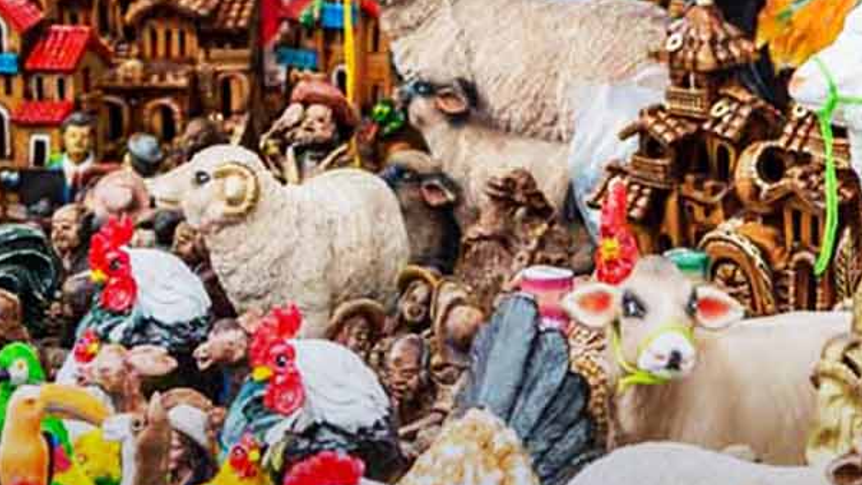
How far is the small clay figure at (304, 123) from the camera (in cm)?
327.7
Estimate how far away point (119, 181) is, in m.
3.121
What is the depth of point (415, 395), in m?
2.660
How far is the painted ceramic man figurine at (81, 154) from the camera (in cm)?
344.9
